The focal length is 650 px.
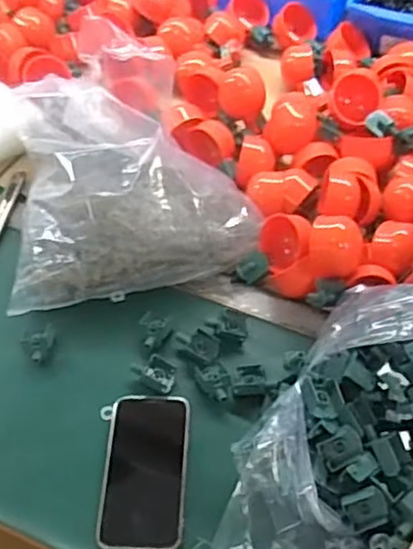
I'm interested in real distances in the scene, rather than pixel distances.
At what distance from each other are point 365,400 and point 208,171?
1.079ft

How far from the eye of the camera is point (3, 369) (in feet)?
2.12

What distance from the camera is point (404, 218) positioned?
28.31 inches

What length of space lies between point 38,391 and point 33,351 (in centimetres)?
4.5

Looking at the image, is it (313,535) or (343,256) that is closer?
(313,535)

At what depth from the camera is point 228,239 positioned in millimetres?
707

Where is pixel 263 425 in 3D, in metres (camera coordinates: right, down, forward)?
(0.050, 0.133, 0.557)

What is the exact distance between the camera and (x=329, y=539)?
52.2 centimetres

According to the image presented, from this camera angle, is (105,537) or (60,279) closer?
(105,537)

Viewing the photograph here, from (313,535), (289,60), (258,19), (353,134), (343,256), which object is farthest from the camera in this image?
(258,19)

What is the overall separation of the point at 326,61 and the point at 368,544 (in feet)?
2.16

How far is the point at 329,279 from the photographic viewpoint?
64.8 centimetres

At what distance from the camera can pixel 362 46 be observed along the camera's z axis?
960 mm

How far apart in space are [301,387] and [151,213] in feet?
0.82

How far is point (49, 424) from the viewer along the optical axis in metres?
0.61

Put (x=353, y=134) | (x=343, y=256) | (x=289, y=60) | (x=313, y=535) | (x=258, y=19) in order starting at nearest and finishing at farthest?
1. (x=313, y=535)
2. (x=343, y=256)
3. (x=353, y=134)
4. (x=289, y=60)
5. (x=258, y=19)

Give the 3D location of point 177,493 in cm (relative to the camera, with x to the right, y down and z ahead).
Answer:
(-2.6, 19.5, 56.0)

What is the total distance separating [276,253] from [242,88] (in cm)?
24.2

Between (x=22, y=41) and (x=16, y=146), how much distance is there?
23.7 centimetres

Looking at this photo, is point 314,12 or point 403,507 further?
point 314,12

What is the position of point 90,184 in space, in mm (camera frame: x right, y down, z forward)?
(-121, -93, 691)

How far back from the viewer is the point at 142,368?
2.070 ft

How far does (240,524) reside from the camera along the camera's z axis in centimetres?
51.7
